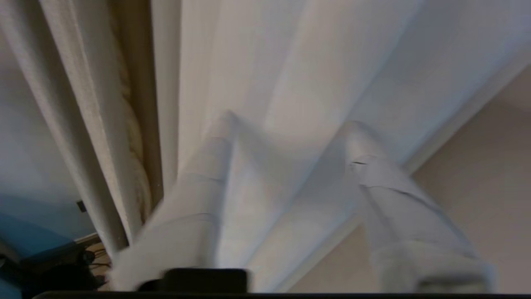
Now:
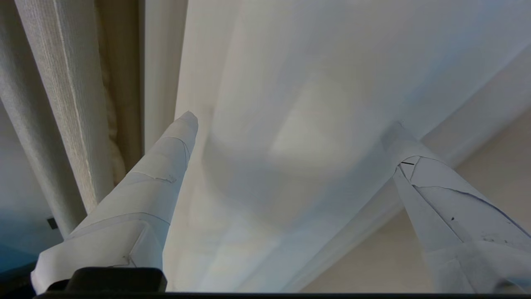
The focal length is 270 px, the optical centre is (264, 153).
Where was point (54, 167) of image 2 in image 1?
[76, 142]
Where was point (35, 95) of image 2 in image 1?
[52, 64]
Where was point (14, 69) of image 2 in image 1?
[31, 35]
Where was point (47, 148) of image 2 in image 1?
[68, 121]
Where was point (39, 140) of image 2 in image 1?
[60, 112]
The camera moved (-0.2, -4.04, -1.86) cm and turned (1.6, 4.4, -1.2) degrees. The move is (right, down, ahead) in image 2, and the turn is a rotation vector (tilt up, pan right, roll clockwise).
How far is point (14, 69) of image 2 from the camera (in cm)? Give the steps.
Same point in image 1: (31, 35)
Lens distortion: small
Corrected for the turn = (31, 35) rotated by (-1.6, -4.4, 1.2) degrees = (-2, 30)
Disparity in y = 30 - 69 = -39 px
Pixels from centre = 30 - 153 = -123 px
Depth = (focal length * move down - pixels from centre * move ahead) / disparity = (270 * (-4.04) - (-123) * (-1.86)) / (-39) = (-1090.8 - 228.78) / (-39) = -1319.58 / (-39) = 33.8 cm
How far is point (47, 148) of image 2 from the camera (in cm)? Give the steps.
Same point in image 1: (68, 121)
Lens distortion: small
Corrected for the turn = (68, 121) rotated by (-1.6, -4.4, 1.2) degrees = (36, 122)
Disparity in y = 122 - 148 = -26 px
Pixels from centre = 122 - 153 = -31 px
Depth = (focal length * move down - pixels from centre * move ahead) / disparity = (270 * (-4.04) - (-31) * (-1.86)) / (-26) = (-1090.8 - 57.66) / (-26) = -1148.46 / (-26) = 44.2 cm
